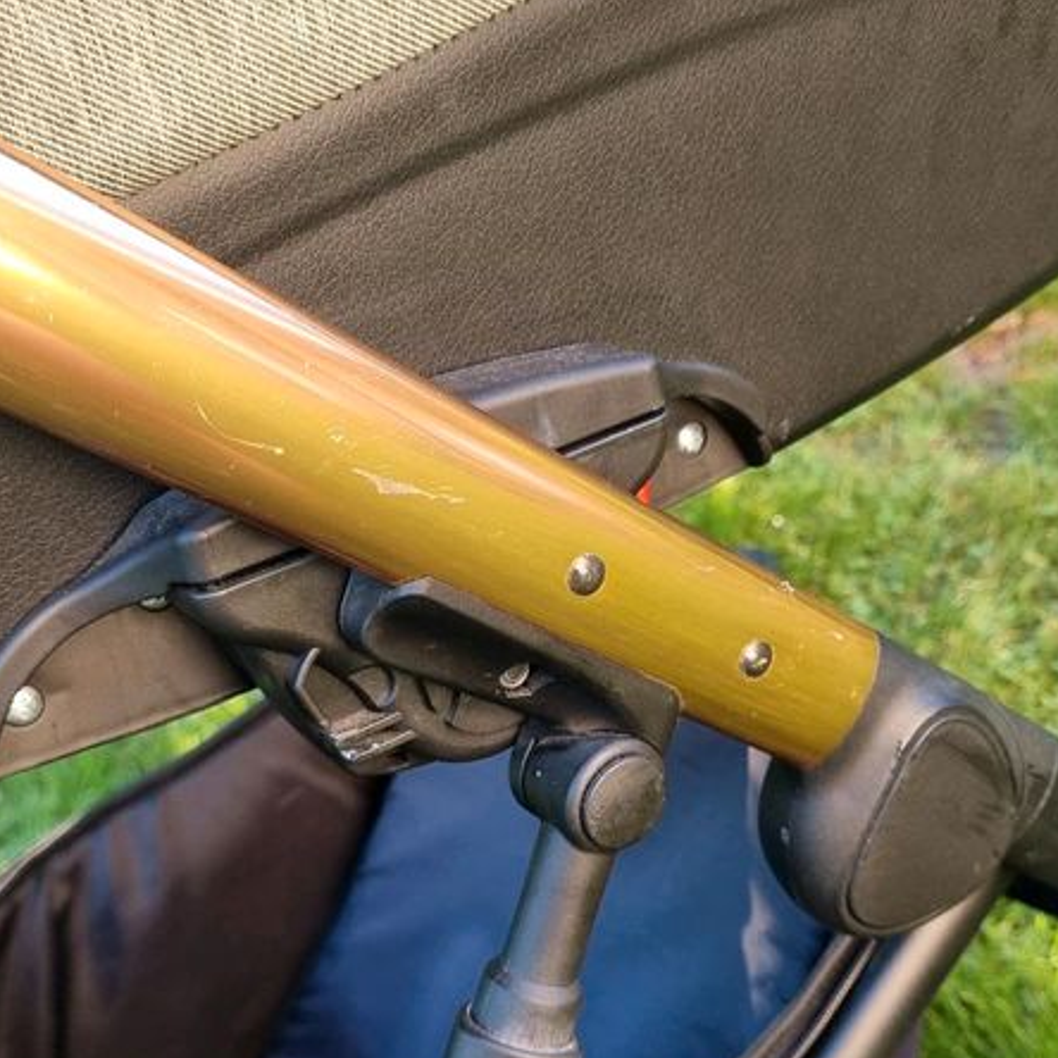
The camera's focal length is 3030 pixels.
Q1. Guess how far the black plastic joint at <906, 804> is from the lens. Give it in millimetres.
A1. approximately 1000 mm

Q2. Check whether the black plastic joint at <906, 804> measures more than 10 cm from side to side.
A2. no

